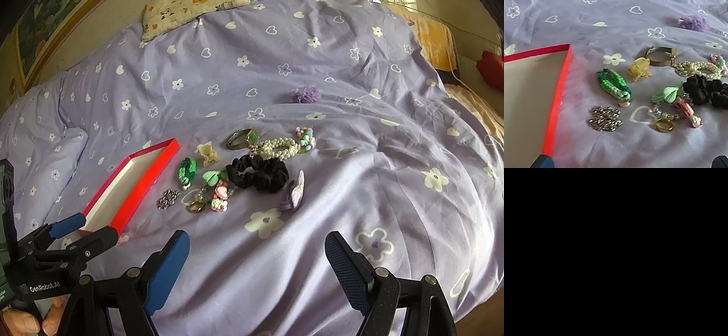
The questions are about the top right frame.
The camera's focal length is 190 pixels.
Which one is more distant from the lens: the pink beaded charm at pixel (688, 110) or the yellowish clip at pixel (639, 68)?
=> The yellowish clip.
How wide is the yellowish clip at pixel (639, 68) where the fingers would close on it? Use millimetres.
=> Approximately 41 mm.
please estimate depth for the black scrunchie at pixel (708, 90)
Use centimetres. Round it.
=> Approximately 29 cm.
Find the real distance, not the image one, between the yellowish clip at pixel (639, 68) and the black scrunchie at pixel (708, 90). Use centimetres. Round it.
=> Approximately 12 cm.
